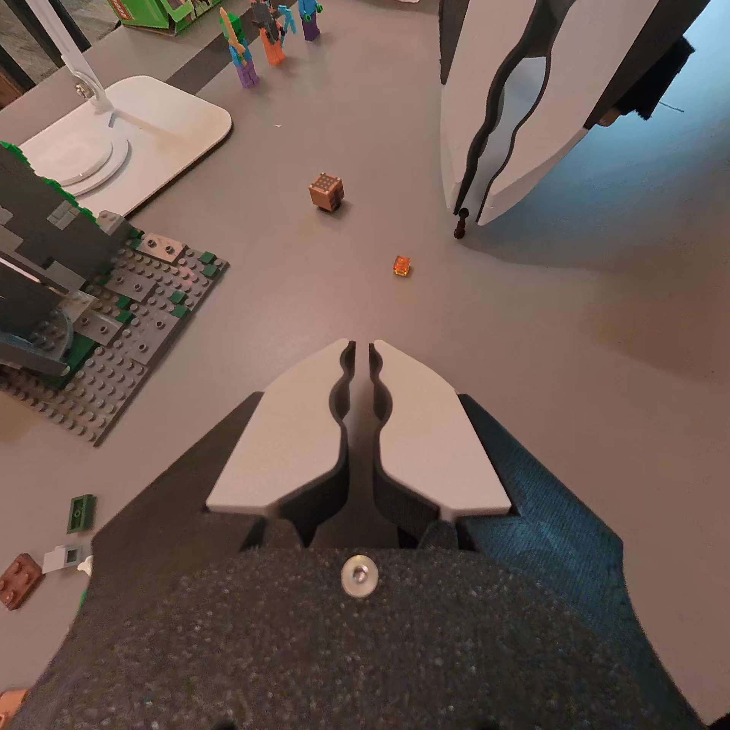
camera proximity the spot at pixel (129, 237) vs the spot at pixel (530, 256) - the spot at pixel (530, 256)
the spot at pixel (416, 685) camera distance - 1.5 in
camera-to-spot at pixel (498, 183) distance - 5.9 in
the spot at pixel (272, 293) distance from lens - 7.5 in
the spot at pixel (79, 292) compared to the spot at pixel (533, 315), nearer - the spot at pixel (533, 315)
